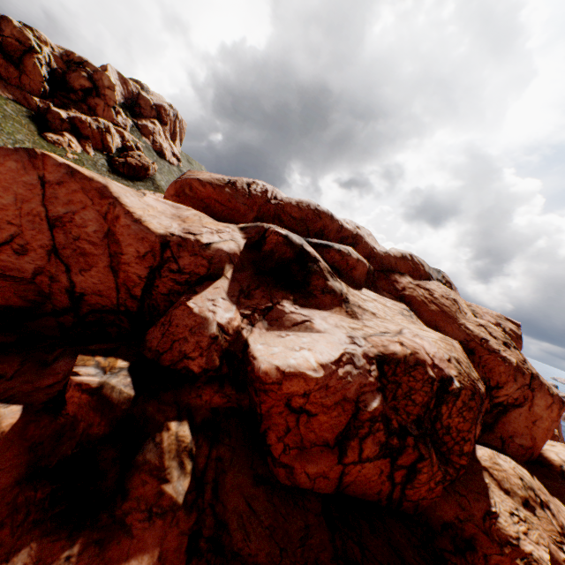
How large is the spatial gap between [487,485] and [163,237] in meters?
26.7

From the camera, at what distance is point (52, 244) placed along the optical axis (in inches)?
718

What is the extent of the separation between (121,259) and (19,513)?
1301cm

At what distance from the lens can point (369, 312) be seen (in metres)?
21.6

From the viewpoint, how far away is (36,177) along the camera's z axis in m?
18.0

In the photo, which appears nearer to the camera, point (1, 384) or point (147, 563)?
point (147, 563)

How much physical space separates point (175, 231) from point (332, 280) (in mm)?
12288

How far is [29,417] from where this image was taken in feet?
41.2

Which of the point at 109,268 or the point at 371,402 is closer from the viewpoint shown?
the point at 371,402

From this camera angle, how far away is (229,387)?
49.1 ft

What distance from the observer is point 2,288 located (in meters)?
17.0

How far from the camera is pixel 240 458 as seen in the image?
45.5 ft

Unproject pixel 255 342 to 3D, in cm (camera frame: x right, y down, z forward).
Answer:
(-158, 349, 1655)

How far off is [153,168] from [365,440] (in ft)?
216

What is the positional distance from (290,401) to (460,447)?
37.4 ft

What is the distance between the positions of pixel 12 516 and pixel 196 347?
8.69 meters

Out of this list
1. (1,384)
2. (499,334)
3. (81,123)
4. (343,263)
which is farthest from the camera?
(81,123)

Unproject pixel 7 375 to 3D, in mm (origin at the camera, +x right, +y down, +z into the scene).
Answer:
(-13058, 4422, 13414)

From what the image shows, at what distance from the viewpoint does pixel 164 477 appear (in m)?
11.5

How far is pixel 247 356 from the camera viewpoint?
15711 mm

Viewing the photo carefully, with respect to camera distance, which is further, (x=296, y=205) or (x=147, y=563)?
(x=296, y=205)

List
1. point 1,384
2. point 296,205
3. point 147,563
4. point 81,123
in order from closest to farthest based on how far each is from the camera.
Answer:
point 147,563
point 1,384
point 296,205
point 81,123

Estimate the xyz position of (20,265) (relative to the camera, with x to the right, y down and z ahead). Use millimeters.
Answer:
(-16403, -1079, 17703)
